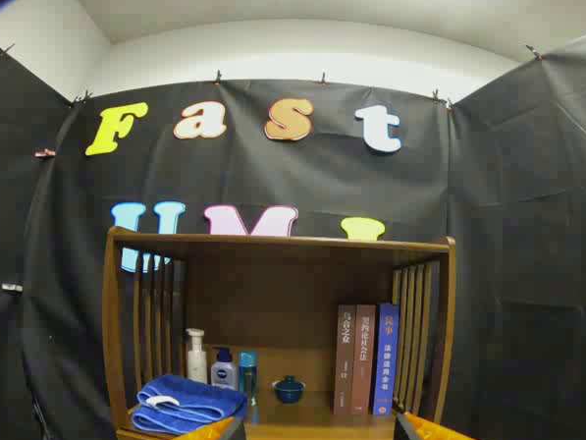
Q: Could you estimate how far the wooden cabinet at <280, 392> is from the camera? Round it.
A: Approx. 24 inches
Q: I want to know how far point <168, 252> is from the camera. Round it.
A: Approx. 24 inches
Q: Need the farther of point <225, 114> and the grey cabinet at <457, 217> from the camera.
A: Not visible
